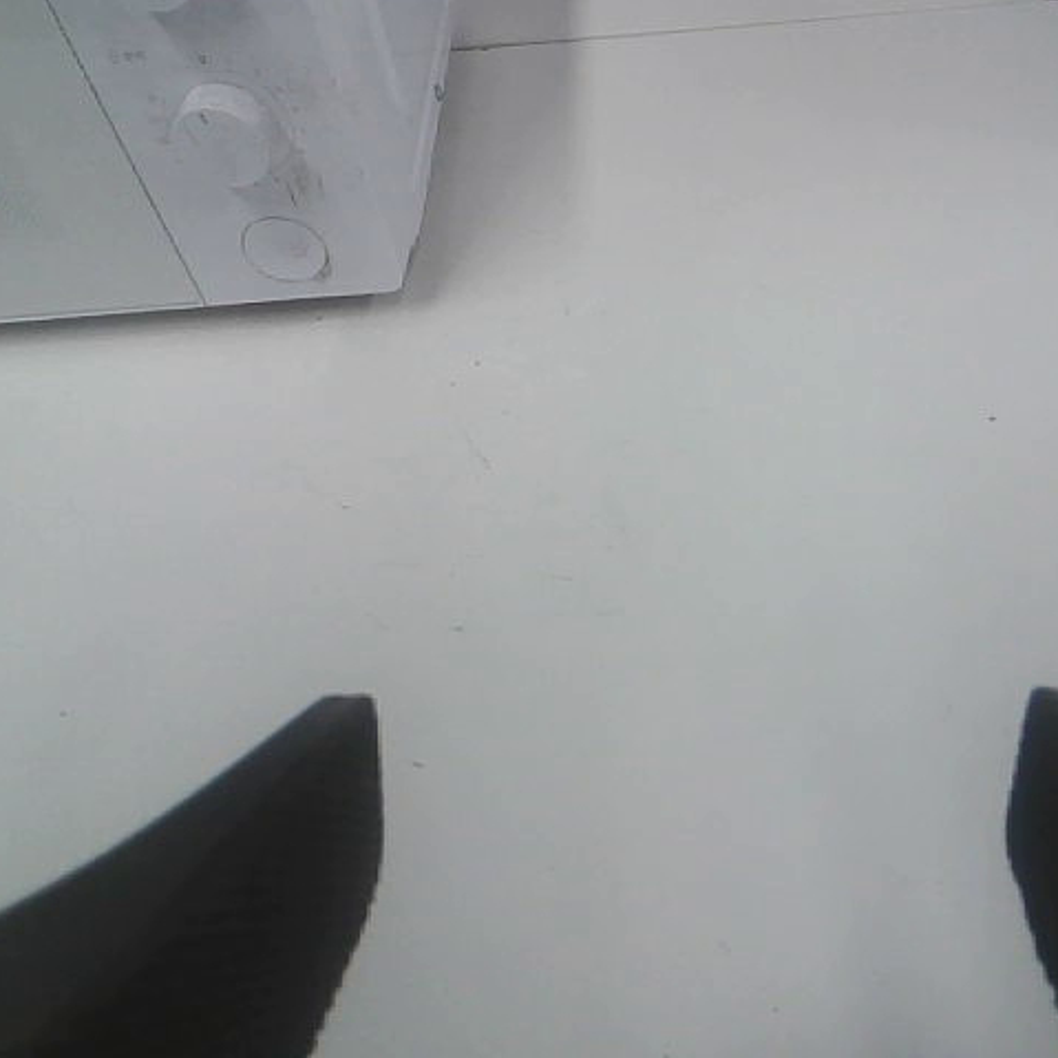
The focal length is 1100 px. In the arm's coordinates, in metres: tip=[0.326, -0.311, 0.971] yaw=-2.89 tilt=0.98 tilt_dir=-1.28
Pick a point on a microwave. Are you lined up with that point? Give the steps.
Microwave: pixel (197, 151)
Going straight down, the gripper lands: below the picture
Error right in the picture ~ -0.198 m
Error up in the picture ~ 0.317 m
Picture right, in the arm's axes = (cos(yaw), sin(yaw)) = (cos(-2.89), sin(-2.89)) = (-0.969, -0.249)
Picture up, in the arm's axes = (-sin(yaw), cos(yaw)) = (0.249, -0.969)
Move = error right * picture right + error up * picture up = -0.198 * (-0.969, -0.249) + 0.317 * (0.249, -0.969) = (0.271, -0.258) m
Goal = tip + move = (0.326, -0.311) + (0.271, -0.258) = (0.597, -0.569) m
Length of the move = sqrt(0.271**2 + (-0.258)**2) = 0.374 m
Lined up (within 0.02 m)? 0.374 >= 0.02, so no
